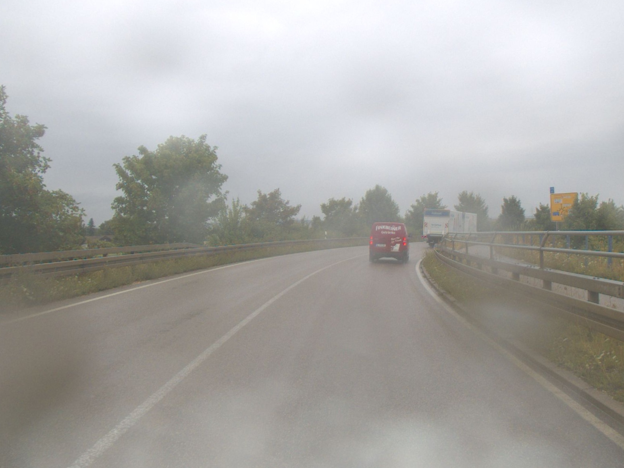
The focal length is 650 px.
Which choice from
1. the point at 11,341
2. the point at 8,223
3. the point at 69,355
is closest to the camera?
the point at 69,355

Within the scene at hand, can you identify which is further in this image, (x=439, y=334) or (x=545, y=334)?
(x=439, y=334)

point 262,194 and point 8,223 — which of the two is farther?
point 262,194

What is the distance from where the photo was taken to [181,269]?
70.1 feet

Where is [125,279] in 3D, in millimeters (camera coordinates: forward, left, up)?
(16435, 4644, -1072)

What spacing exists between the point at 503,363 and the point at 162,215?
2596 cm

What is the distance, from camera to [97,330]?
9.93 m

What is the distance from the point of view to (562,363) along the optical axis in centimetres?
712

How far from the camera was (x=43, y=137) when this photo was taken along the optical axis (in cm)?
1895

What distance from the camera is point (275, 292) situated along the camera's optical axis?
1597 centimetres

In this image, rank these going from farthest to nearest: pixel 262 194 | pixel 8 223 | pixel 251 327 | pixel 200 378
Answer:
1. pixel 262 194
2. pixel 8 223
3. pixel 251 327
4. pixel 200 378

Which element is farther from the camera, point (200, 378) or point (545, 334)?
point (545, 334)

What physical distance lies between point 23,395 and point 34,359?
59.6 inches

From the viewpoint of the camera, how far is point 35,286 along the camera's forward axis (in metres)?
12.4

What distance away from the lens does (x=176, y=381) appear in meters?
6.60

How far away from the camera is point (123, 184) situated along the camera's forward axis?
33616 mm

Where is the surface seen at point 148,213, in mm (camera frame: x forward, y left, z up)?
(32053, 7918, 979)

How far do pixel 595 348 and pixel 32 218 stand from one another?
14.8 metres

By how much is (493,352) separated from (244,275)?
44.1 feet

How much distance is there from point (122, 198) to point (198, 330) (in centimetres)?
2430

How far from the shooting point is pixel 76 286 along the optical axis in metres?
14.1

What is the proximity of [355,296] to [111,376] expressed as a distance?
9.18 m

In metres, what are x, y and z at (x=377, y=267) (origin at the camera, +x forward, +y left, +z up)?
(27.89, -2.83, -1.35)
